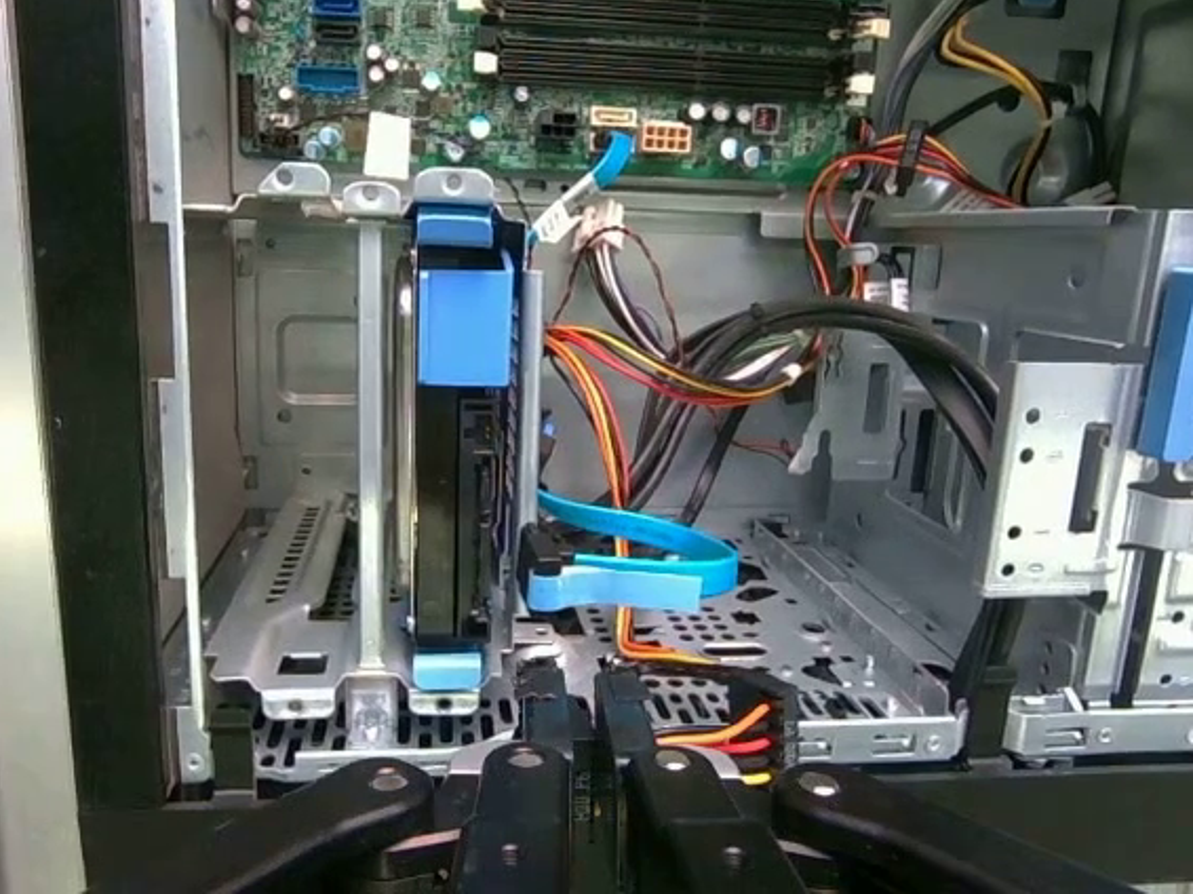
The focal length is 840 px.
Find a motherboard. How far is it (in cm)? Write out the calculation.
Position in the image: (534, 20)
Edges: (233, 17), (878, 37)
Apparent size = √((878 - 233)² + (37 - 17)²) = 645 px
Real size ≈ 24.2 cm
Depth = focal length · real size / apparent size = 840 · 24.2 / 645 = 31.5 cm
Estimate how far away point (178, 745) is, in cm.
19.4
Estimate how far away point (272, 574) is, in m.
0.270
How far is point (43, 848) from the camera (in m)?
0.380
